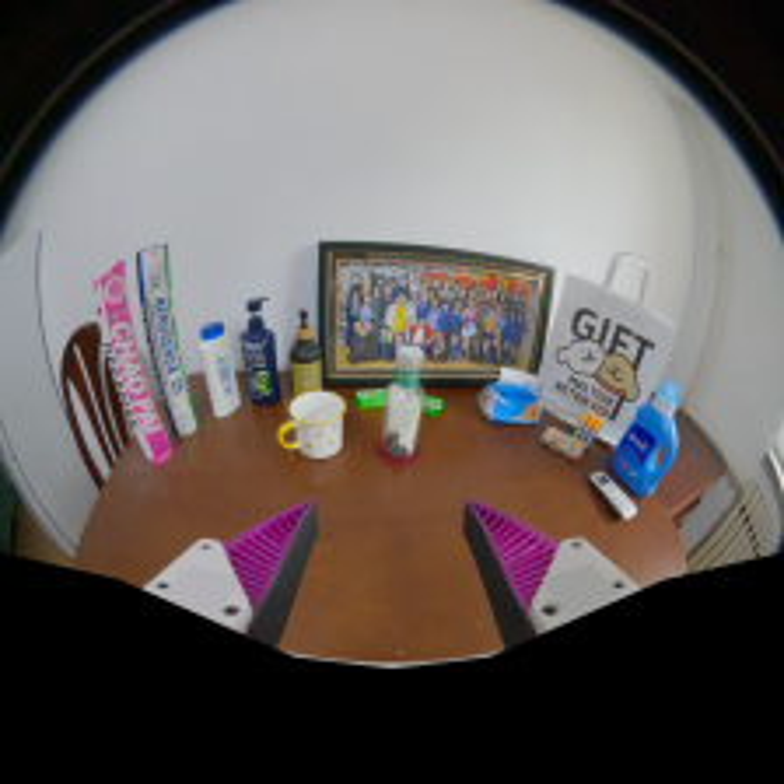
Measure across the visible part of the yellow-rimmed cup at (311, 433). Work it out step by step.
Physical size ~ 11.5 cm
Endpoints: (311, 393), (311, 456)
Size in the image = 456 - 393 = 63 px
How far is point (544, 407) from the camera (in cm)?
72.7
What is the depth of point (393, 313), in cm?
69.9
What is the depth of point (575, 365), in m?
0.634
